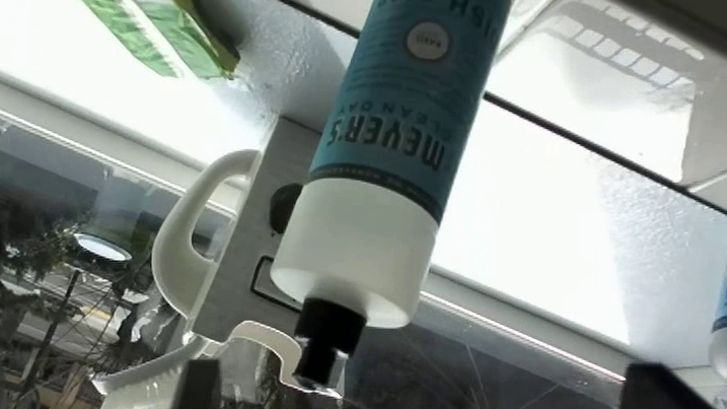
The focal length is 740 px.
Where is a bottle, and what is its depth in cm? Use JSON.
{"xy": [392, 109], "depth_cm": 31.2}
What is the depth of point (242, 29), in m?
0.463
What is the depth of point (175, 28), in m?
0.449
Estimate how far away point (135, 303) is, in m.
0.805
